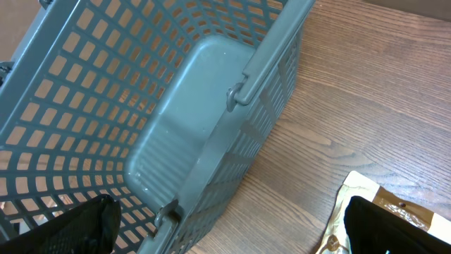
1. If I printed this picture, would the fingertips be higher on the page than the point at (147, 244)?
Yes.
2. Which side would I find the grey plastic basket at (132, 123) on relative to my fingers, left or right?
Left.
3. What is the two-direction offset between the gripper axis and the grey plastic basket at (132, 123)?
Left: 0.184 metres and down: 0.118 metres.
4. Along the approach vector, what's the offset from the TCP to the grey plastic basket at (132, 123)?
0.335 metres.
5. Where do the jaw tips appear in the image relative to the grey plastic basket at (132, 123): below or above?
Below.
